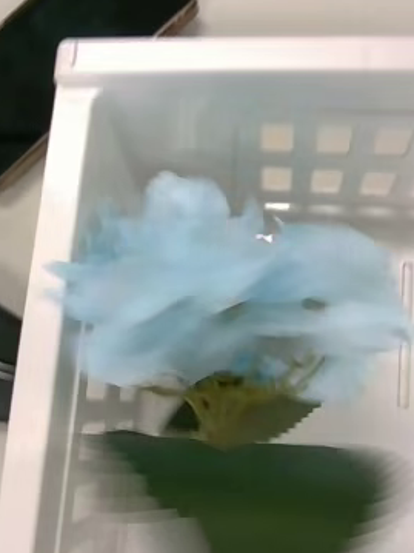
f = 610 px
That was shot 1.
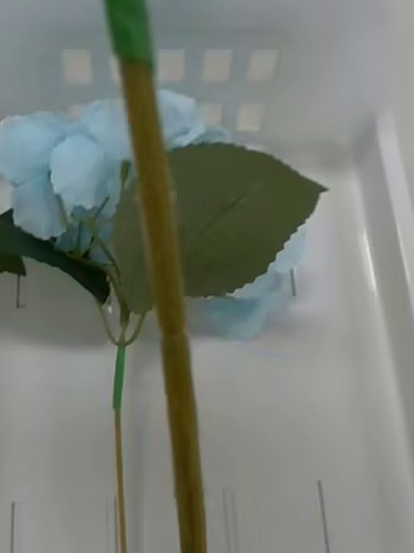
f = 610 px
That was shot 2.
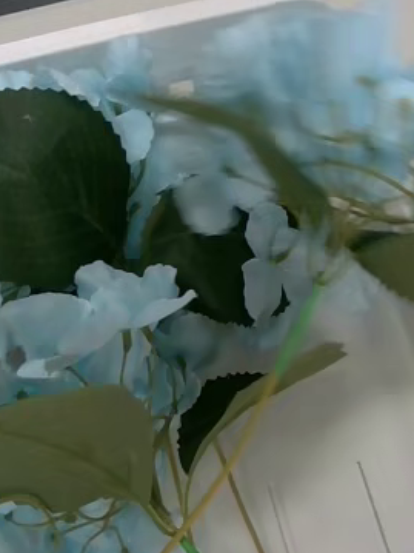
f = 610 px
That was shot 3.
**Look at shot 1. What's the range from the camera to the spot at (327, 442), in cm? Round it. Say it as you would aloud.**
Thirty centimetres

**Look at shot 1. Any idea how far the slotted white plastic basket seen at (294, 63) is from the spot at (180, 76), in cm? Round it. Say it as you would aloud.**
Four centimetres

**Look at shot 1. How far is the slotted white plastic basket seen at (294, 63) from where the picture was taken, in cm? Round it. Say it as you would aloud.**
Twenty-three centimetres

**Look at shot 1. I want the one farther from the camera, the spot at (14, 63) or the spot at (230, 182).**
The spot at (14, 63)

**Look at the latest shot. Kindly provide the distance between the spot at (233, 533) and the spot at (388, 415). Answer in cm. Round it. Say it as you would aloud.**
Eleven centimetres

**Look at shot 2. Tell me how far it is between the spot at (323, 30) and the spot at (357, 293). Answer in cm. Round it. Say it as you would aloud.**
Fifteen centimetres

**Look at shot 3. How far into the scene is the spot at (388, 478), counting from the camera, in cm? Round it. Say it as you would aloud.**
Thirty-three centimetres

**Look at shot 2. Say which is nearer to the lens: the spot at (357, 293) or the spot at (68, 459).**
The spot at (68, 459)

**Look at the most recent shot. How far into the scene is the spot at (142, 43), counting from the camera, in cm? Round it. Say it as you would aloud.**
Thirty-two centimetres

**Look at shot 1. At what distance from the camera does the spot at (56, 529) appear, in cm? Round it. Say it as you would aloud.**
Twenty-three centimetres

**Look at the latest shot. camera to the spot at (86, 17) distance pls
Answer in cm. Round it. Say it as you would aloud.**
Forty-eight centimetres

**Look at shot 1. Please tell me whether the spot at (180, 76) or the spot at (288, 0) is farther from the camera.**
The spot at (288, 0)

